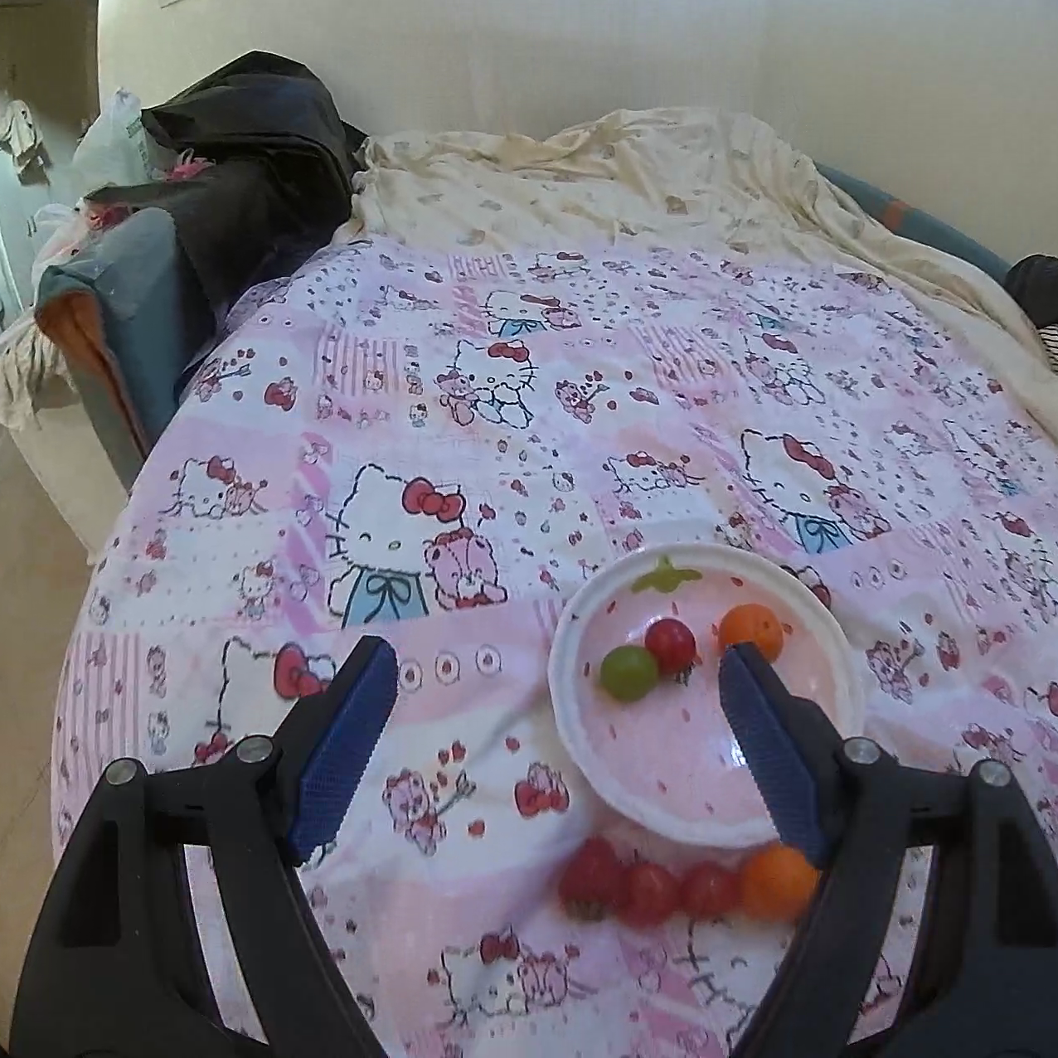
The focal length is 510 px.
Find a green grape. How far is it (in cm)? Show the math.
Position in the image: (628, 670)
Edges: (608, 692), (648, 652)
Size in pixels = sqrt((648 - 608)^2 + (692 - 652)^2) = 57 px
Actual size: about 3.2 cm
Distance from the camera = focal length * actual size / size in pixels = 510 * 3.2 / 57 = 28.6 cm
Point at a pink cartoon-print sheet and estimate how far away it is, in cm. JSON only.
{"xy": [403, 442], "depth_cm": 38.0}
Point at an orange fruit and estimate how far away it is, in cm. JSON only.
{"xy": [749, 622], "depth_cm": 28.7}
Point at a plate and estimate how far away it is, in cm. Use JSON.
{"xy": [666, 760], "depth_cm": 25.7}
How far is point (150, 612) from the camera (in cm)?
22.8
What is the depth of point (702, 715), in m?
0.278
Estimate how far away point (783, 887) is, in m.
0.178
